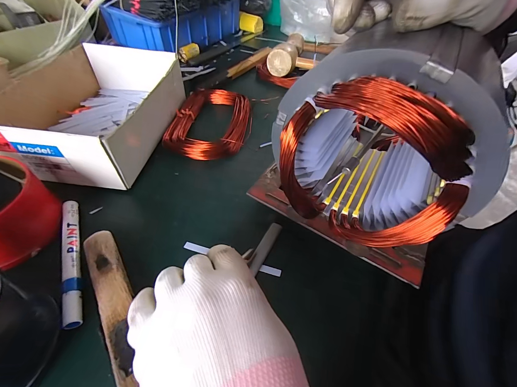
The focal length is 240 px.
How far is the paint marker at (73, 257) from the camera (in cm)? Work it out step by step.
Edge pixels: (72, 200), (72, 328)
True size across the view ≈ 13.2 cm
Size in the image = 328 - 200 = 128 px
Depth = focal length * true size / size in the image = 240 * 13.2 / 128 = 24.8 cm
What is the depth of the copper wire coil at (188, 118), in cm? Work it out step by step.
Edge pixels: (167, 128), (248, 128)
True size across the view ≈ 13.5 cm
Size in the image = 248 - 167 = 81 px
Depth = focal length * true size / size in the image = 240 * 13.5 / 81 = 40.0 cm
